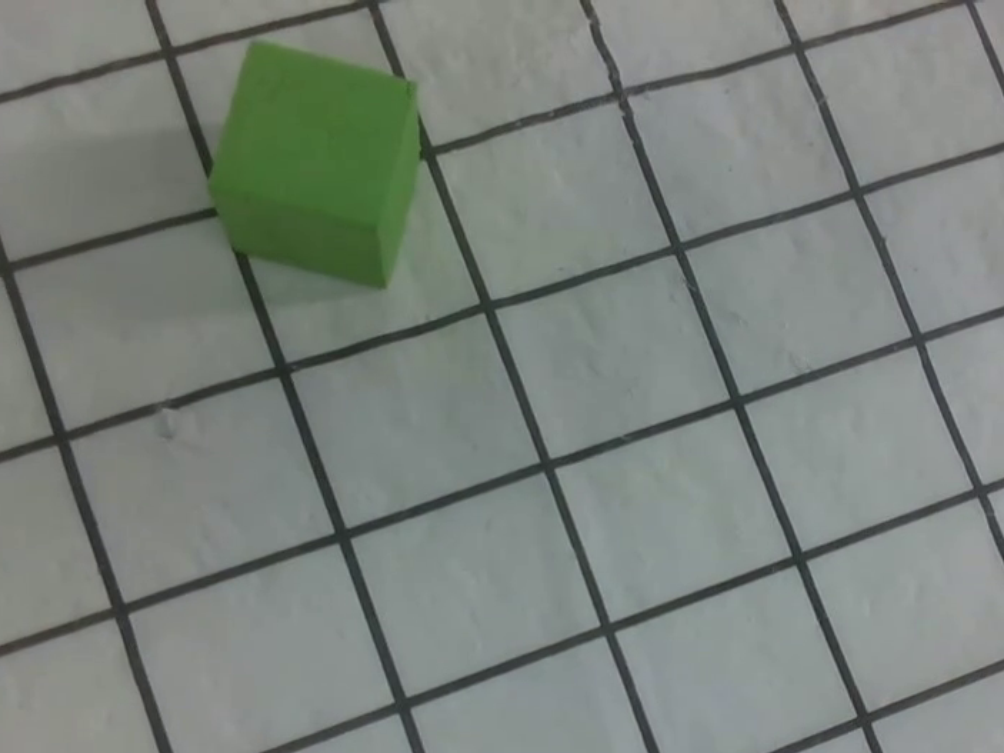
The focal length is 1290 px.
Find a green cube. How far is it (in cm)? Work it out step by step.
Location: (317, 160)
Opposite edges: (291, 266), (343, 61)
Span in pixels = sqrt((343 - 291)^2 + (266 - 61)^2) = 211 px
Actual span: about 4.6 cm
Depth = focal length * actual span / span in pixels = 1290 * 4.6 / 211 = 28.1 cm
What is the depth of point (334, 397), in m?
0.293
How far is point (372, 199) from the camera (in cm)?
26.6
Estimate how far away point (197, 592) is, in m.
0.282
